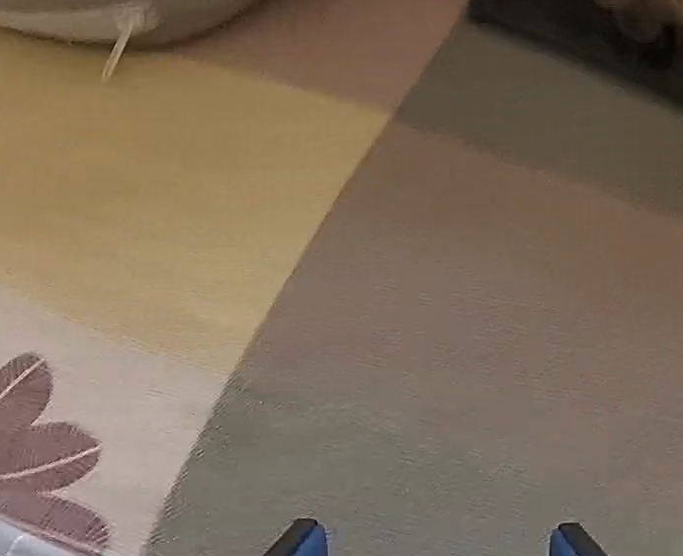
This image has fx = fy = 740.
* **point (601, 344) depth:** 23.2 cm
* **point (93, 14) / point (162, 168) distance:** 8.8 cm
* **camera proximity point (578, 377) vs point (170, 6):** point (578, 377)
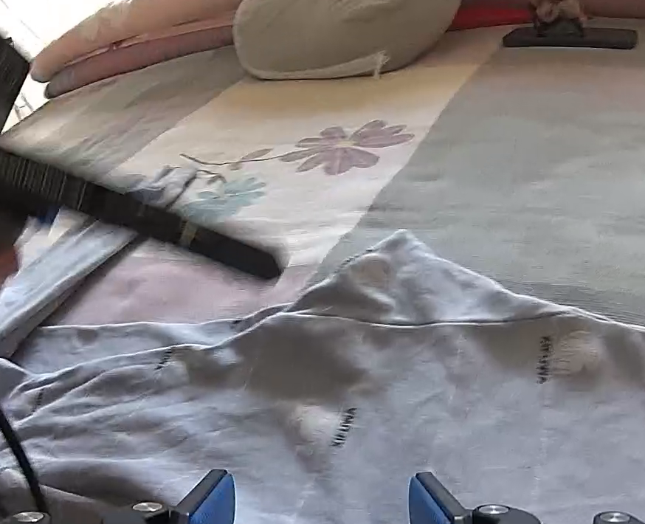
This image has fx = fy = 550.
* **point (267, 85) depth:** 68.6 cm
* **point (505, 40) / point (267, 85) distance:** 30.2 cm
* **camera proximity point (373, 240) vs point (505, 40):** point (373, 240)
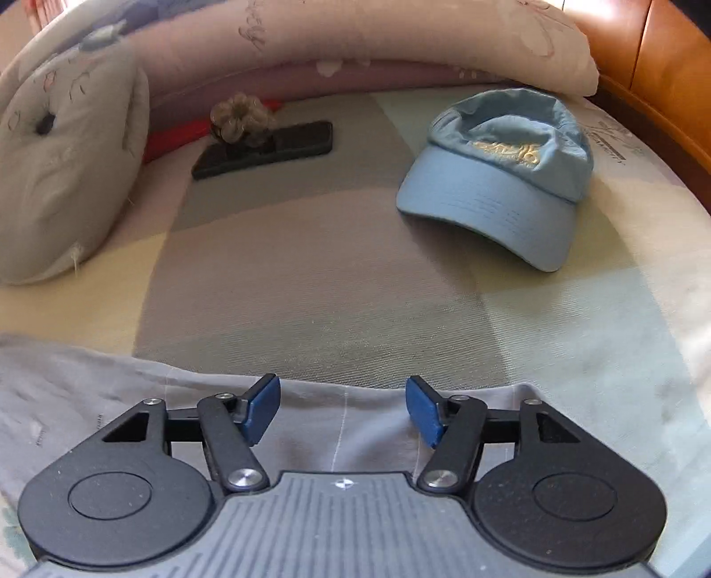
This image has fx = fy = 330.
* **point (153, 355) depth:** 20.1 cm
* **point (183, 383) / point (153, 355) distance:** 3.8 cm
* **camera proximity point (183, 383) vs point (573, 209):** point (183, 383)
